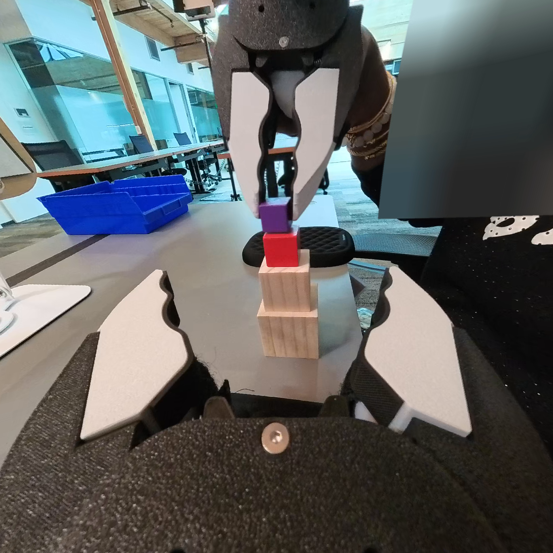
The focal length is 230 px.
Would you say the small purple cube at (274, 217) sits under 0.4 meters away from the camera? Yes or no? yes
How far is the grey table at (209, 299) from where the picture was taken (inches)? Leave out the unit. 12.1
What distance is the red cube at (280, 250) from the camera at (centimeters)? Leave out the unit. 17.3
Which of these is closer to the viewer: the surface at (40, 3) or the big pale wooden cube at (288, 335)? big pale wooden cube at (288, 335)
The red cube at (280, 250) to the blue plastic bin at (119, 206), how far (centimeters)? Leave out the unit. 52.6
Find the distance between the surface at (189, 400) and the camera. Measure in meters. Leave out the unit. 0.073
